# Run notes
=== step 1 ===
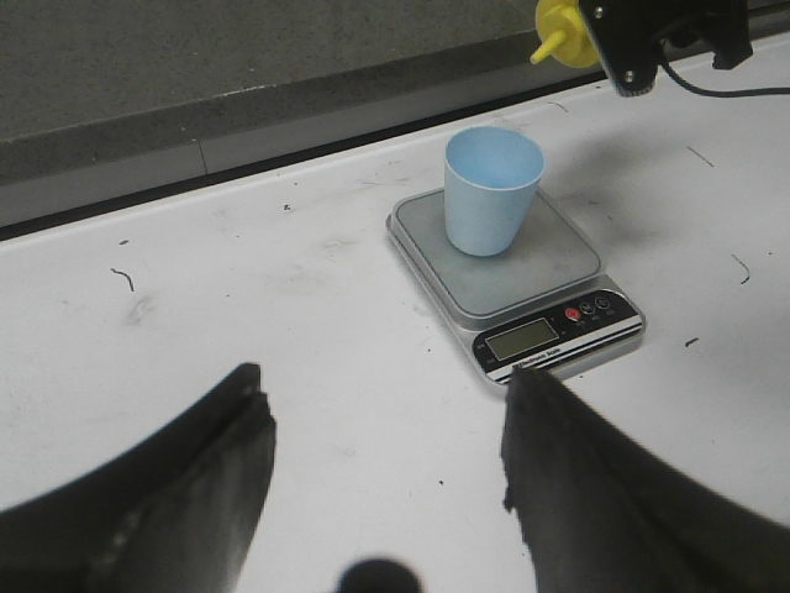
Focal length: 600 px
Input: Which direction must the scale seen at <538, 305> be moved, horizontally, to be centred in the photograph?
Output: Left.
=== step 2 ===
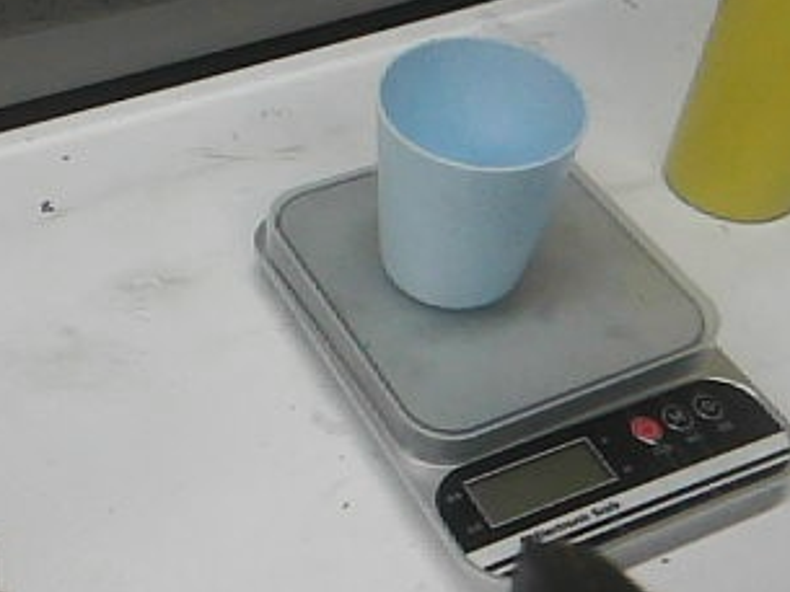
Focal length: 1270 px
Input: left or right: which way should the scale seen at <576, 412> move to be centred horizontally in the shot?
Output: Left.
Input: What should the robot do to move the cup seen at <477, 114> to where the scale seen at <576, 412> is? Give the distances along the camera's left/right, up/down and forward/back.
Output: Right 36 millimeters; down 112 millimeters; back 3 millimeters.
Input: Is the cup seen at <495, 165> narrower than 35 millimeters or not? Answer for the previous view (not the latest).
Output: No.
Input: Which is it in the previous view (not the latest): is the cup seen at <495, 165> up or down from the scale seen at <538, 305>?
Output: Up.
